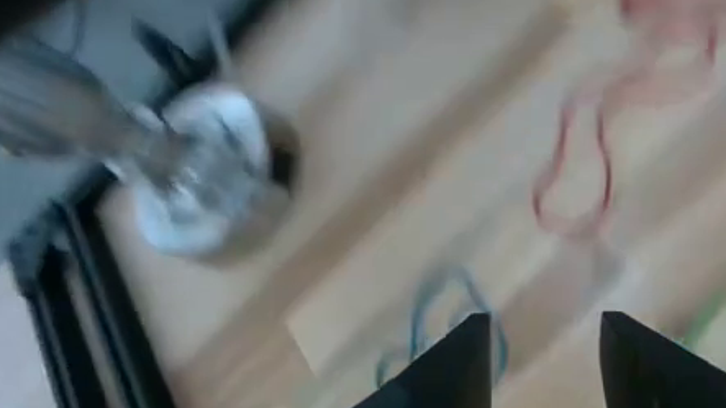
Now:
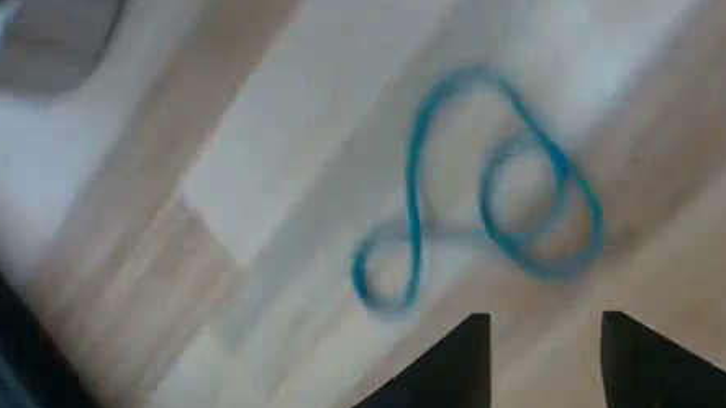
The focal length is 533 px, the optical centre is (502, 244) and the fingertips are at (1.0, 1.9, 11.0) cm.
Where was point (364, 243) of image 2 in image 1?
[383, 360]
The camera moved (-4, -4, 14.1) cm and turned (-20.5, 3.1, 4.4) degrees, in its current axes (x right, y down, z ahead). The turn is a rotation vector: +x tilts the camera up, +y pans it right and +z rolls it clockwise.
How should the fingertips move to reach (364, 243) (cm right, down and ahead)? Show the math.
Same point in image 1: (383, 360)
Lens distortion: small
With the camera's turn undone = (383, 360) rotated by (20.5, -3.1, -4.4) degrees = (356, 177)
Parallax in y = 177 − 243 = -66 px
Pixels from centre = 177 − 244 = -67 px
Depth = (focal length × move down − pixels from centre × move ahead) ÷ parallax = (533 × (-4) − (-67) × 14.1) ÷ (-66) = (-2132 − (-944.7)) ÷ (-66) = -1187.3 ÷ (-66) = 18.0 cm
Right of the camera = (x − centre x) × depth ÷ focal length = (364 − 502) × 18.0 ÷ 533 = -4.7 cm
Down from the camera = (y − centre y) × depth ÷ focal length = (243 − 244) × 18.0 ÷ 533 = 0.0 cm
Offset = (right, down, depth) − fingertips = (-4.7, 0.0, 18.0) − (1.0, 1.9, 11.0) = (-5.7, -1.9, 7.0) cm
Between the fingers? no
